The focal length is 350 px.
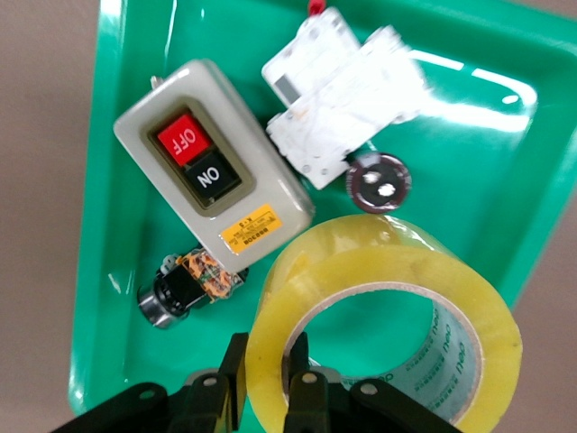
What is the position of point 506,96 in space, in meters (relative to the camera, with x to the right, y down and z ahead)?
(0.124, -0.071, 0.200)

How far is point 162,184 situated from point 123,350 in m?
0.161

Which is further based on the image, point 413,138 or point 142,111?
point 413,138

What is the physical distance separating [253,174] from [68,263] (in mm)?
169

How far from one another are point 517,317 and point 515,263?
68mm

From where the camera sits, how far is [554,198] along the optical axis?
190 millimetres

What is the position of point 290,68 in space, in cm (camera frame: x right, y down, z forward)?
(0.0, -7.4, 16.8)

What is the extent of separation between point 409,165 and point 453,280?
0.344 feet

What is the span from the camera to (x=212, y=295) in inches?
8.57

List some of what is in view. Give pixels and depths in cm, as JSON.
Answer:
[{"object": "yellow tape roll", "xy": [397, 333], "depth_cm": 25.1}]

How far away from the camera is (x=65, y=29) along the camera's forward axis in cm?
19.9

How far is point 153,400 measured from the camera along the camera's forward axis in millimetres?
107

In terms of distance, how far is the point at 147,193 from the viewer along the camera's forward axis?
0.223m

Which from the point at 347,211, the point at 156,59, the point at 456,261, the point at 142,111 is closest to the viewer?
the point at 456,261

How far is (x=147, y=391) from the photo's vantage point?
0.110 metres

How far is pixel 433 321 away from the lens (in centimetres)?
18.9

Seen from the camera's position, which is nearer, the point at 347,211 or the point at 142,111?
the point at 142,111

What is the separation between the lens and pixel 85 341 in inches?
9.04
